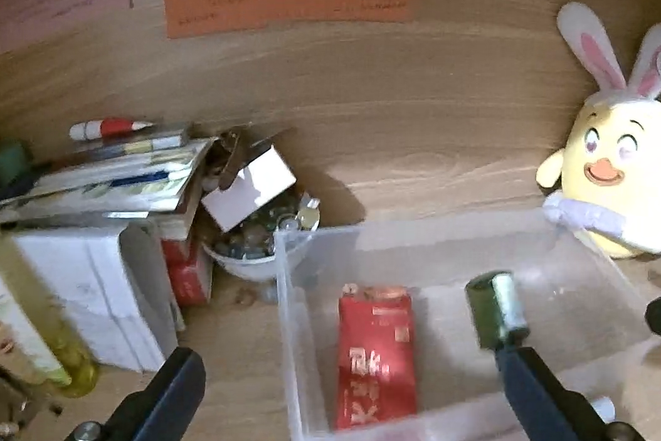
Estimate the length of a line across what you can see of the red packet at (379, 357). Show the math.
Actual size: about 5.5 cm
Edges: (337, 356), (413, 358)
Apparent size = sqrt((413 - 337)^2 + (358 - 356)^2) = 76 px
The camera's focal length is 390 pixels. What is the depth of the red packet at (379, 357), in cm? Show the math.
Distance from the camera = focal length * actual size / apparent size = 390 * 5.5 / 76 = 28.2 cm
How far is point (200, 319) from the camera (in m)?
0.31
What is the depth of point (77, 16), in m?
0.22
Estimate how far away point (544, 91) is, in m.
0.37
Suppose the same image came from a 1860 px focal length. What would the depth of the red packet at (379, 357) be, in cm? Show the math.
Distance from the camera = focal length * actual size / apparent size = 1860 * 5.5 / 76 = 134.6 cm
